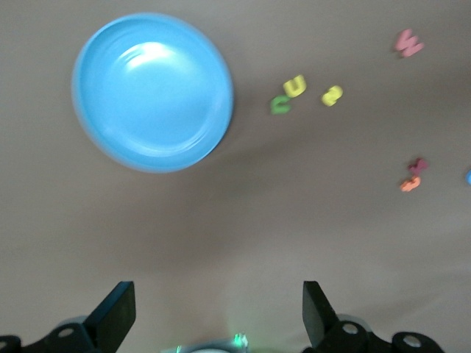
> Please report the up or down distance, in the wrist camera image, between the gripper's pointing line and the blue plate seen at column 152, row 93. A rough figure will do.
Estimate: 0.16 m up.
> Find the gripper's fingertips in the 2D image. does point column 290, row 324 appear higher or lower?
In the 2D image, point column 290, row 324 appears lower than the gripper's fingertips.
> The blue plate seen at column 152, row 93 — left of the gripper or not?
Yep
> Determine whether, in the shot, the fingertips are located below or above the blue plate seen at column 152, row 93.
In the shot, the fingertips are below the blue plate seen at column 152, row 93.
